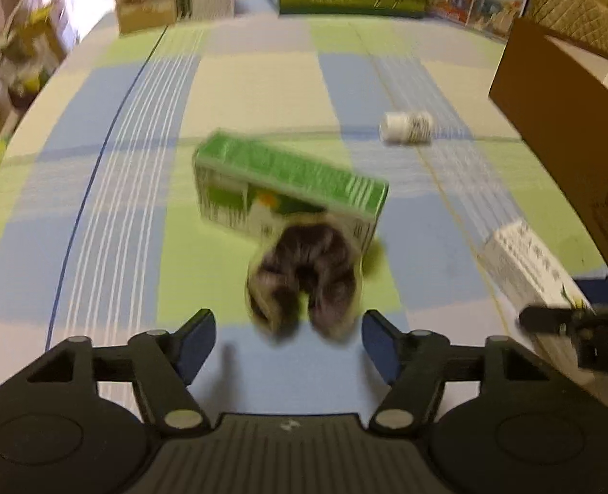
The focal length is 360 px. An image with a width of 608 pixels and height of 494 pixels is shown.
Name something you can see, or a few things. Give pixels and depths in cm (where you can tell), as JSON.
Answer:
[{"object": "dark brown scrunchie", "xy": [305, 279]}, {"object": "green box", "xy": [290, 190], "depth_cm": 19.0}]

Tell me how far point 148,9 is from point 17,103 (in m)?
0.72

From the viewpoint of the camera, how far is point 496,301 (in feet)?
0.72

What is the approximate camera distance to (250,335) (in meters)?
0.20

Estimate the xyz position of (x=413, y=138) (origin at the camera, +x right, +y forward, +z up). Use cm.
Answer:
(10.1, 30.9, 9.8)

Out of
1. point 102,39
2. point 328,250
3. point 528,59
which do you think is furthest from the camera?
point 102,39

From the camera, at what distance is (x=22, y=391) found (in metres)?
0.05

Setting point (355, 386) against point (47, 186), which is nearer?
point (355, 386)

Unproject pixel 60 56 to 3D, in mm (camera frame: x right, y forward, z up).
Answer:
(-684, 734, 530)

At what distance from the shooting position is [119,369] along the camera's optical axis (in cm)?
8.0

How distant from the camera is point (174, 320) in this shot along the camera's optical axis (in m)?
0.20

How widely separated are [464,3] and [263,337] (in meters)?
0.69

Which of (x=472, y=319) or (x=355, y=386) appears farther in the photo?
(x=472, y=319)

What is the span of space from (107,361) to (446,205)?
0.26m

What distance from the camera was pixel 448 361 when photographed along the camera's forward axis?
0.08 m

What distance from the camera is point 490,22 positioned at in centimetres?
52.5

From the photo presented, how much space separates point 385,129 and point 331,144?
0.170ft

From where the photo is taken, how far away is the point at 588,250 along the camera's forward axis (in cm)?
25.6
